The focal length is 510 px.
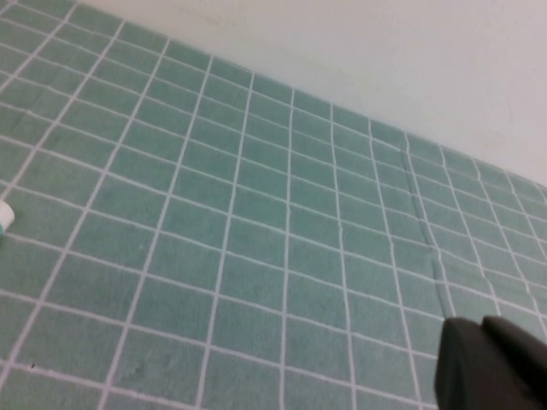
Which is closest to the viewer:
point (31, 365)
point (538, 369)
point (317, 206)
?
point (538, 369)

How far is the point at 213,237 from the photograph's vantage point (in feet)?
1.358

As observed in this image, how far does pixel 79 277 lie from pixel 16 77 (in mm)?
221

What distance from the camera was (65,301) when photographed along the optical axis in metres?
0.330

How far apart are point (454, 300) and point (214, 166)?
251 millimetres

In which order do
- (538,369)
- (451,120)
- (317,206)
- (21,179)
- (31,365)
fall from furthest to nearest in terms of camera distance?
(451,120) → (317,206) → (21,179) → (31,365) → (538,369)

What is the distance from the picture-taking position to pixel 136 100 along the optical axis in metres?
0.502

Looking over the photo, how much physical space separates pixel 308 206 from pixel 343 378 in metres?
0.174

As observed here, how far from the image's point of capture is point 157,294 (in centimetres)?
35.8

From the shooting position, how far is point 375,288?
443 millimetres

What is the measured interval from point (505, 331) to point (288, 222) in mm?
358

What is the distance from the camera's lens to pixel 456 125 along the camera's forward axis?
656 mm

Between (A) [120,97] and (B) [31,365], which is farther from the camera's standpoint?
(A) [120,97]

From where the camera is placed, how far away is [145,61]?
55.6 centimetres

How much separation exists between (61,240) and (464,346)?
0.318 metres

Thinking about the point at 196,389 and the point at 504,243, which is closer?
the point at 196,389

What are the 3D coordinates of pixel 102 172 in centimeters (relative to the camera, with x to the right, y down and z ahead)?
(-13.3, -3.3, 41.9)

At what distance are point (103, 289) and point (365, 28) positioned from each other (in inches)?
16.10

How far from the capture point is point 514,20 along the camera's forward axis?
0.560m

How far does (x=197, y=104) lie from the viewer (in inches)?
21.11

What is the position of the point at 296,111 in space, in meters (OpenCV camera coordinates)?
(0.034, -0.119, 0.603)

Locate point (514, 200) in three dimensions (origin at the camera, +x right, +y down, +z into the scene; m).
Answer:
(0.314, -0.016, 0.661)

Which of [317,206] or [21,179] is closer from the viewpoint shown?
[21,179]
